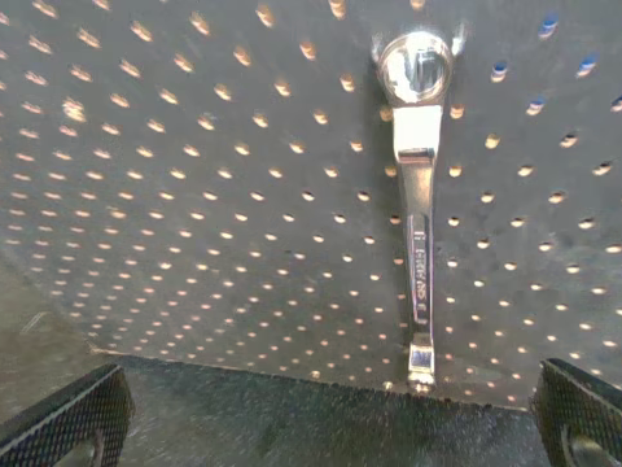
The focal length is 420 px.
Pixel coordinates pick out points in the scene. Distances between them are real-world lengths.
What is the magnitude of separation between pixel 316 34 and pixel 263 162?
0.06 meters

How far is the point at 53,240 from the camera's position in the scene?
0.911 feet

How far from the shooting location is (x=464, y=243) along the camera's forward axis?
191mm

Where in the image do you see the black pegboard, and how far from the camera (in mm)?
(175, 195), 221 mm

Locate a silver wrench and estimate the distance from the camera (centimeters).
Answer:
(416, 222), 17.1 centimeters

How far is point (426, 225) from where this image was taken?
0.17 meters

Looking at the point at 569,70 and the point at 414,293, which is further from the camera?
the point at 414,293

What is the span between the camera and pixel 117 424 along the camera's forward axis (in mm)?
93

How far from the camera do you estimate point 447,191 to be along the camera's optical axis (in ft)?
0.57

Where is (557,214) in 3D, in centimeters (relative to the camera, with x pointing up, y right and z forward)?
(0.8, 10.1, 16.8)

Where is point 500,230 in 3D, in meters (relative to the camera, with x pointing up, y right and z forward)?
(0.001, 0.083, 0.181)

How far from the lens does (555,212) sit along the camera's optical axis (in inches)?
6.60

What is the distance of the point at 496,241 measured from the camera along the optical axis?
0.18 meters

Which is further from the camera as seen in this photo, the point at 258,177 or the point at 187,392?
the point at 187,392

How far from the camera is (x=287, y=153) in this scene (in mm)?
184

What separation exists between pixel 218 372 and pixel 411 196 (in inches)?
9.58

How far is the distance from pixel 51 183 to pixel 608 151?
27.0 centimetres

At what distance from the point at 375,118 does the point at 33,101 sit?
6.45 inches

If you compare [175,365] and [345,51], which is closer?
[345,51]
